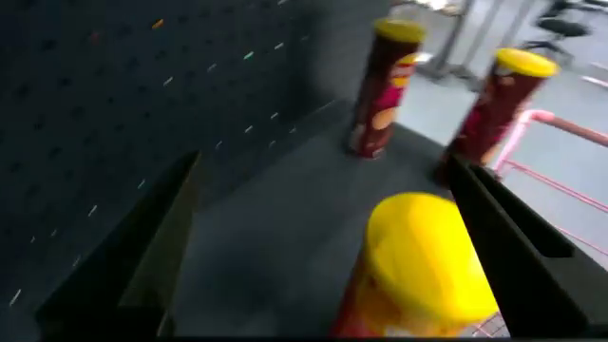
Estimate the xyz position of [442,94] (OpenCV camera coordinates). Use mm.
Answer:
(1347, -829, 2983)

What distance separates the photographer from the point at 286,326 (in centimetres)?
30.4

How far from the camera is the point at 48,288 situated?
0.954 ft

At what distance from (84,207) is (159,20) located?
17.9 cm

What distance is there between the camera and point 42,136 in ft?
0.745

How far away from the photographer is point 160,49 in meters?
0.266

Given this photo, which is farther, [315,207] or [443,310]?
[315,207]

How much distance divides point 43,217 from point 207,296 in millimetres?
161

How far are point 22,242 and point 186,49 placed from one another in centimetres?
21.4

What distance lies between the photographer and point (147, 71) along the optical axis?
26.6 centimetres

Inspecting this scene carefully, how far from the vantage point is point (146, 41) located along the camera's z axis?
254 mm

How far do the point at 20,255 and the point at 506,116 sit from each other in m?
0.531

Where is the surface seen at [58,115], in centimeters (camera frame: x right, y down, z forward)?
(-18.3, -4.9, 22.9)

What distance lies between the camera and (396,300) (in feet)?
0.447

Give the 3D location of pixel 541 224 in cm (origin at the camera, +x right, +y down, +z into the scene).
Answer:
(6.9, 1.3, 8.9)

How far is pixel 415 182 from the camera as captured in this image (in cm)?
49.0

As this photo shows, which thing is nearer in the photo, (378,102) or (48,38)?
(48,38)

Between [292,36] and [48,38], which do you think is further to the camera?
[292,36]

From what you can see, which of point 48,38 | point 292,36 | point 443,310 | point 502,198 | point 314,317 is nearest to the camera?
point 502,198

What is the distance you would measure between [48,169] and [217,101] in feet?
0.543

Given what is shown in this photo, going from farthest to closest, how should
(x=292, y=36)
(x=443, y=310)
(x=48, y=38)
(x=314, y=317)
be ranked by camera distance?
(x=292, y=36) → (x=314, y=317) → (x=48, y=38) → (x=443, y=310)

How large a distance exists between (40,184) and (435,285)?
0.951ft

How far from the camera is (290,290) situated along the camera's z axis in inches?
13.10
